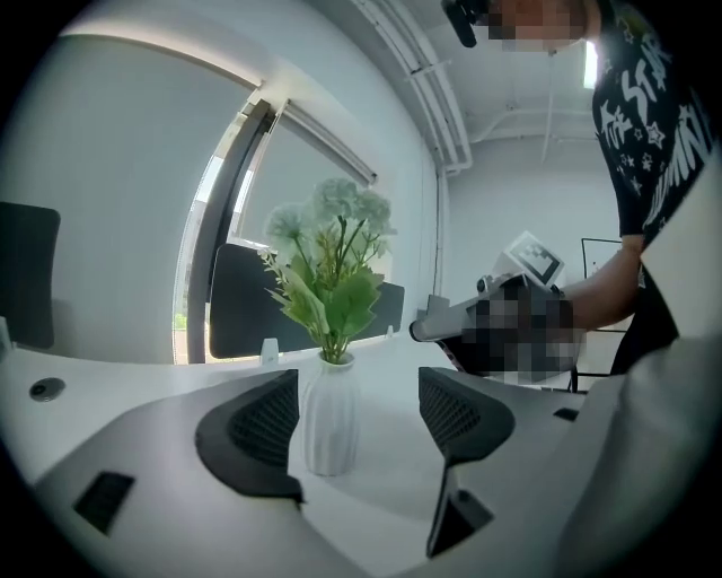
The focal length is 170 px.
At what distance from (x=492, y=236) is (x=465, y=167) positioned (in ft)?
3.117

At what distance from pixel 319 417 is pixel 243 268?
31.6cm

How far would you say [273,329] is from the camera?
0.370 metres

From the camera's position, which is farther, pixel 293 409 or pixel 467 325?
pixel 467 325

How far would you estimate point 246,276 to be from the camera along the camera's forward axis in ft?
1.036

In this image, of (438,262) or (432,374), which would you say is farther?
(438,262)

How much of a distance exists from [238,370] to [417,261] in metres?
1.289

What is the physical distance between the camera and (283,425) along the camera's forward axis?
2.63 inches

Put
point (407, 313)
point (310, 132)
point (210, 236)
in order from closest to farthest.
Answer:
point (210, 236) < point (310, 132) < point (407, 313)

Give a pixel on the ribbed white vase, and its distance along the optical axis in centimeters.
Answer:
(323, 412), 12.6 centimeters

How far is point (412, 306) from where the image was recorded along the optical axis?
4.039 feet

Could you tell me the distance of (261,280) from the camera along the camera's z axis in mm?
341

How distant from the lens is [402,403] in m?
0.272

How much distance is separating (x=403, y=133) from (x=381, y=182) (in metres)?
0.573

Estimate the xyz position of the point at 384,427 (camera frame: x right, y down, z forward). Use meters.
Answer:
(0.034, 0.200, 0.207)

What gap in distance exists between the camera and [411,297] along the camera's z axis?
1209mm

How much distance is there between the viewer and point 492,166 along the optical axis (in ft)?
5.594

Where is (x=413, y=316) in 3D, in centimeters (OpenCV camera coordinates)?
(40.4, 21.1, 126.8)
